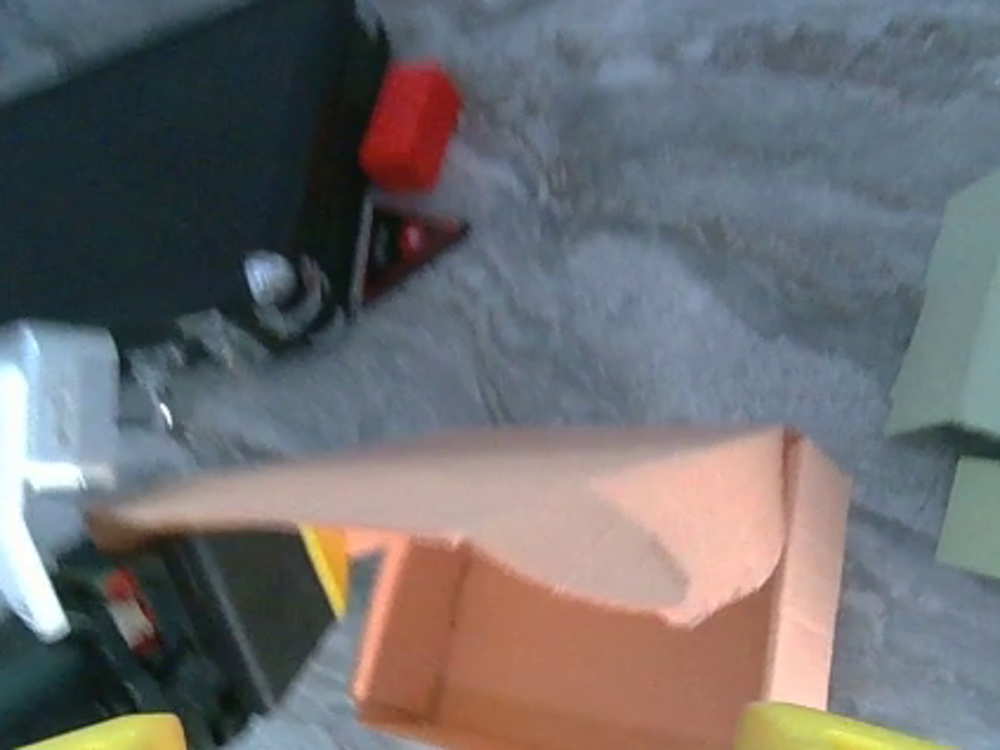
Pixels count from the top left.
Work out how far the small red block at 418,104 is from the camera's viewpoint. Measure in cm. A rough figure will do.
46
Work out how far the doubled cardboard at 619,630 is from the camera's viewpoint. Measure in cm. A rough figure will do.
33
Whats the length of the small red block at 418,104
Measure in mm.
66
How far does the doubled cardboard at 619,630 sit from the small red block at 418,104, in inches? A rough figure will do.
11
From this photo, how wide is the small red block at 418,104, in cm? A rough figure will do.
4
